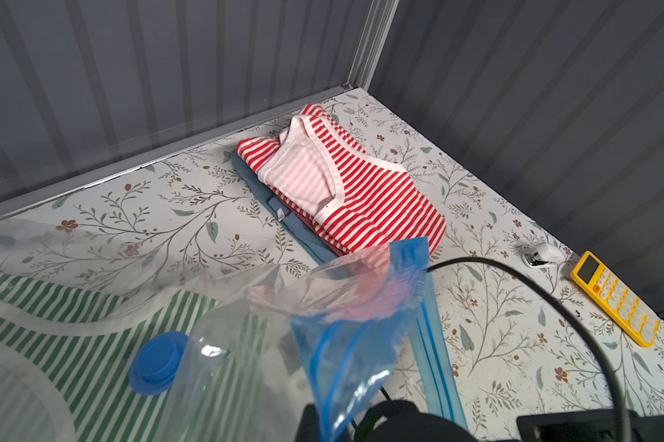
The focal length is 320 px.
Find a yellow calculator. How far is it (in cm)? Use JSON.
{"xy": [613, 295], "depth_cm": 50.0}
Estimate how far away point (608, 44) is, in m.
0.46
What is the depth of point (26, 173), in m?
0.37
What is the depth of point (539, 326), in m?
0.44
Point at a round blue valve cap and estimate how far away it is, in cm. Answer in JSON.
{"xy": [150, 375], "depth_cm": 25.4}
